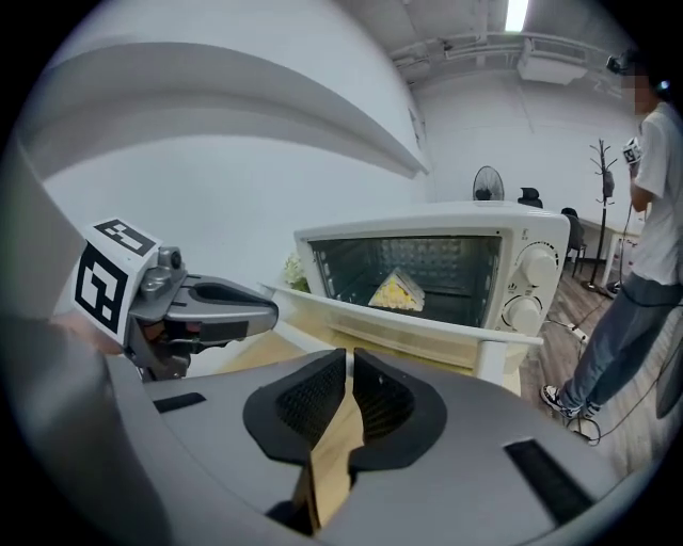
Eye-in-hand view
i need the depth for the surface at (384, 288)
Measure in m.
approx. 0.29 m
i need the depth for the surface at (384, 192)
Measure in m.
approx. 1.11 m
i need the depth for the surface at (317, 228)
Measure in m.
approx. 0.28 m
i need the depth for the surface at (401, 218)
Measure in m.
approx. 0.19 m
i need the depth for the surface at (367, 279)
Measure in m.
approx. 0.52 m
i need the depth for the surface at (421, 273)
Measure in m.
approx. 0.46 m
